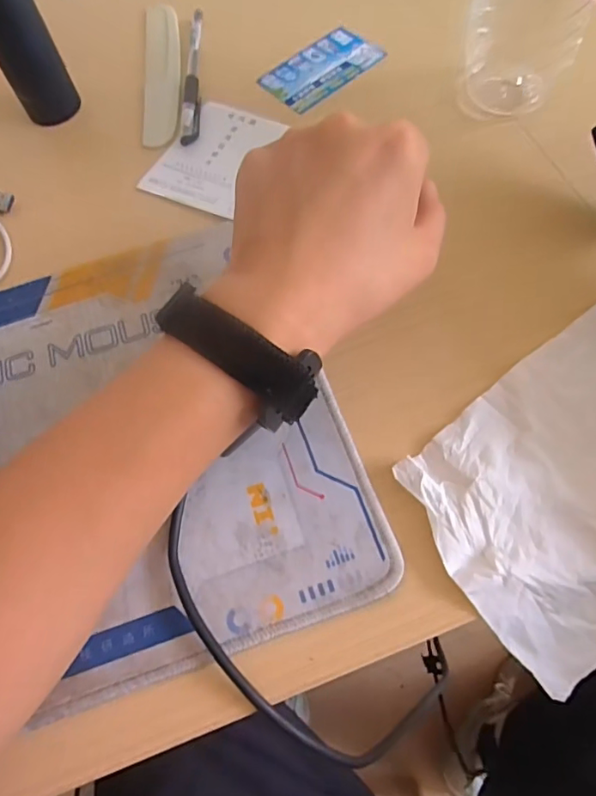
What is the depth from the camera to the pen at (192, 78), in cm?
40.0
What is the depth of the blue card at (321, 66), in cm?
40.0
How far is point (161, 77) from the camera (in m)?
0.404
